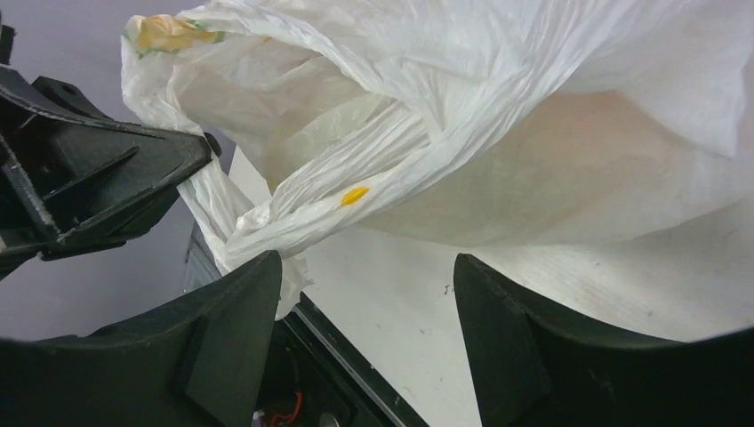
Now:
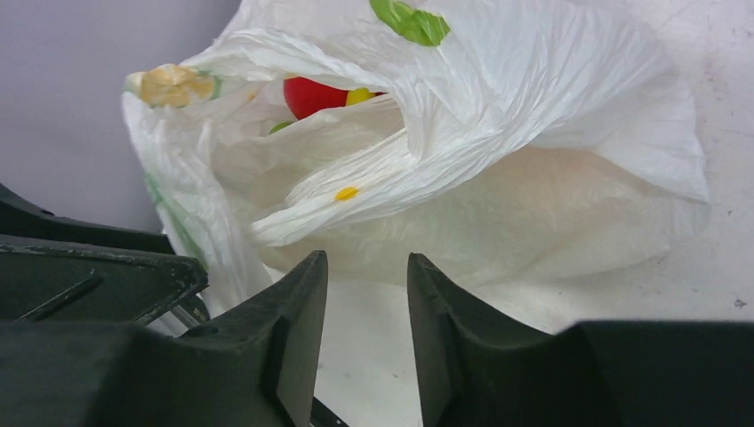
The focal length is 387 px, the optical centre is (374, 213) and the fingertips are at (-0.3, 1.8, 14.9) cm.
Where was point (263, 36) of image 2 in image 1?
[250, 7]
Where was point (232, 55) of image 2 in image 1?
[225, 20]
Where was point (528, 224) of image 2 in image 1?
[538, 182]
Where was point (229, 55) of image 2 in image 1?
[223, 20]
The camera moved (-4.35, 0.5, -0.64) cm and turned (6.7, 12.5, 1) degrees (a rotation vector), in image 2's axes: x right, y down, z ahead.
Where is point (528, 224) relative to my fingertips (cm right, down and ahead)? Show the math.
Same point in image 1: (538, 182)
Lens distortion: small
Without the rotation = (538, 182) rotated by (-6.7, -12.5, -1) degrees = (445, 226)
Parallax in x = 445 - 528 = -83 px
Pixels from centre = 445 - 374 = 71 px
Depth = (focal length * move right - pixels from centre * move ahead) / parallax = (387 * (-4.35) - 71 * (-0.64)) / (-83) = (-1683.45 - (-45.44)) / (-83) = -1638.01 / (-83) = 19.7 cm
Right of the camera = (x - centre x) * depth / focal length = (528 - 374) * 19.7 / 387 = 7.8 cm
Down from the camera = (y - centre y) * depth / focal length = (224 - 213) * 19.7 / 387 = 0.6 cm
From the fingertips = (right, down, depth) - fingertips = (7.8, 0.6, 19.7) - (-0.3, 1.8, 14.9) = (8.1, -1.2, 4.8) cm
Would closing now pinch that exact spot? no
